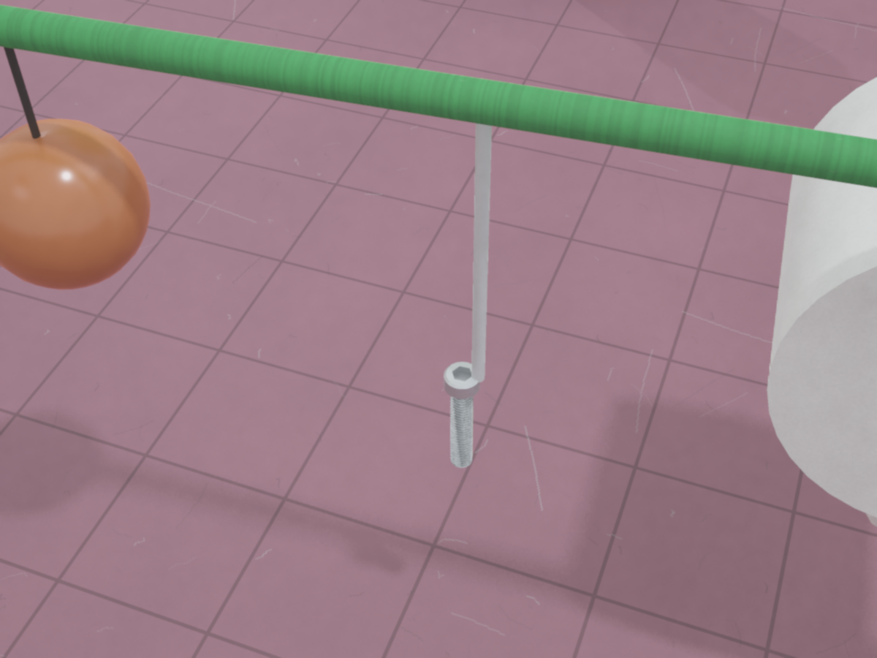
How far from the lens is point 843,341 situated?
0.801 ft

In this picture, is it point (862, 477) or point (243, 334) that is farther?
point (243, 334)

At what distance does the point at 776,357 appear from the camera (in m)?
0.252

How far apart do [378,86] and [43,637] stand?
0.720 ft

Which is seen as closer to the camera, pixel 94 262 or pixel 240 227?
pixel 94 262

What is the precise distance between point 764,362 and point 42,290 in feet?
0.942

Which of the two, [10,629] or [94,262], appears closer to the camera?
[94,262]

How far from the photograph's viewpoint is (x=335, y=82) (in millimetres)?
232

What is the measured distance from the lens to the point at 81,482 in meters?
0.395

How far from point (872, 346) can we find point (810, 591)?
146mm

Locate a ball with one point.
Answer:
(69, 205)

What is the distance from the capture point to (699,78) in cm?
56.7

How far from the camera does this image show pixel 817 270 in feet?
0.812

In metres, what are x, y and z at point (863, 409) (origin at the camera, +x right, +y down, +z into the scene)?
(0.095, 0.018, 0.255)

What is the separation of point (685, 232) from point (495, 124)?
0.896 feet

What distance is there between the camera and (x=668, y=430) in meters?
0.409

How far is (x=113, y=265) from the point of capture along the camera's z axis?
0.934 ft

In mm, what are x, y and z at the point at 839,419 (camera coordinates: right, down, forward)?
(91, 20, 259)
